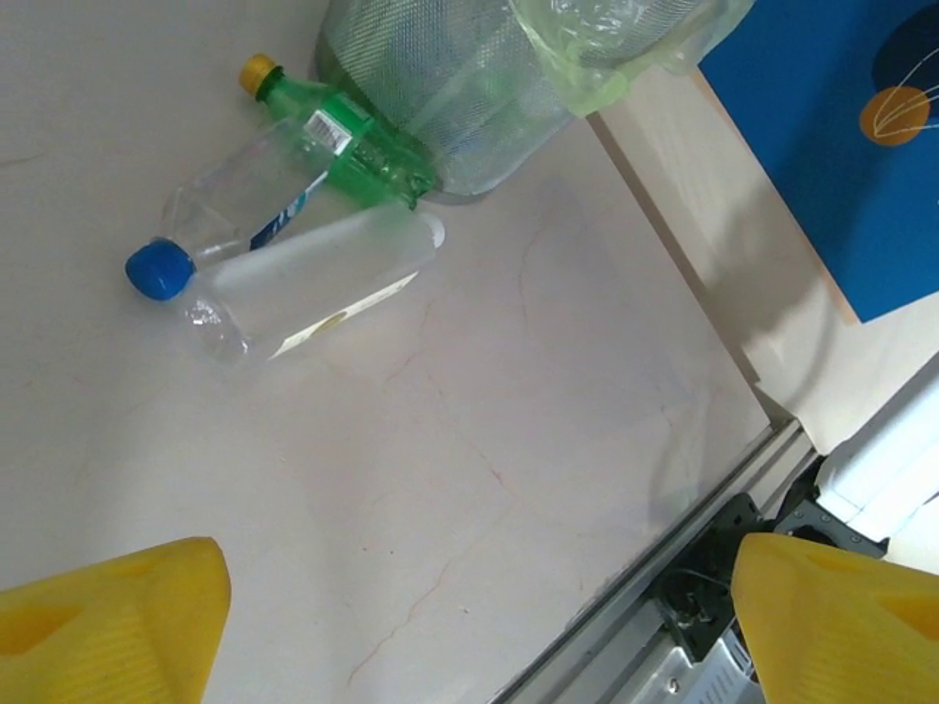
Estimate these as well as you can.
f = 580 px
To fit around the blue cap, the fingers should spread 3 cm.
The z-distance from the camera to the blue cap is 32 cm.
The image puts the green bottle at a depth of 44 cm.
